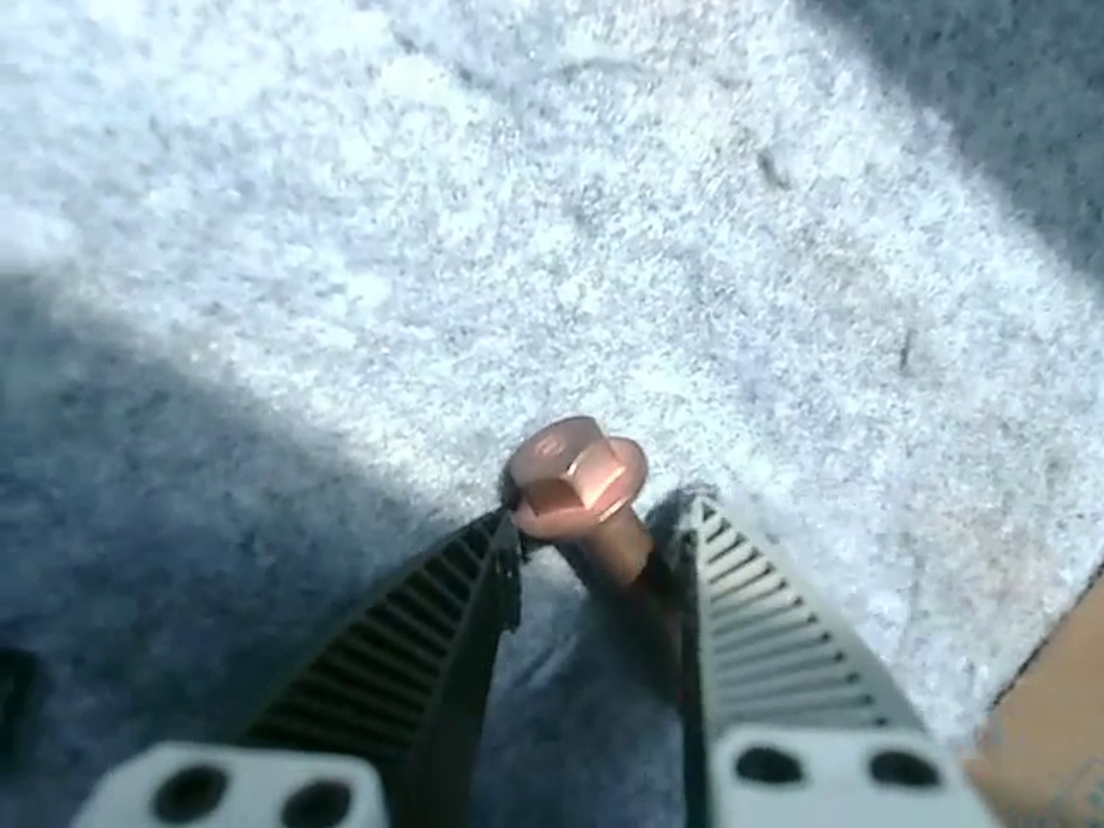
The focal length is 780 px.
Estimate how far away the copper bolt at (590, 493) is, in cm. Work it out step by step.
Real size ≈ 2.1 cm
Edges: (516, 452), (638, 520)
Apparent size = sqrt((638 - 516)^2 + (520 - 452)^2) = 140 px
Distance = focal length * real size / apparent size = 780 * 2.1 / 140 = 11.7 cm
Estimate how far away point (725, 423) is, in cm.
12.9
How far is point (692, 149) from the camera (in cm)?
11.7
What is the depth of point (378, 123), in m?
0.102
